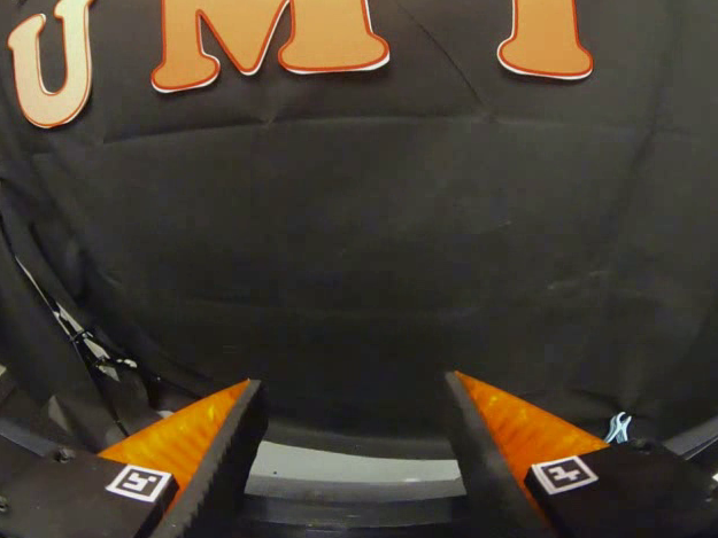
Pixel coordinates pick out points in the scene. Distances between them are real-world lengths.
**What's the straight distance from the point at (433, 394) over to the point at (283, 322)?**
17.5 in

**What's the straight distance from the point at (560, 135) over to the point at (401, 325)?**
20.5 in

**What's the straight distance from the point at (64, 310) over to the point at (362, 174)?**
41.1 in

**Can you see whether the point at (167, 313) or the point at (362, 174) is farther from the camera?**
the point at (167, 313)

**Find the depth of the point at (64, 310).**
36.0 in

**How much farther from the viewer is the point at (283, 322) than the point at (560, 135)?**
12.3 in

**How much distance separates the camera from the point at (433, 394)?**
36.3 in

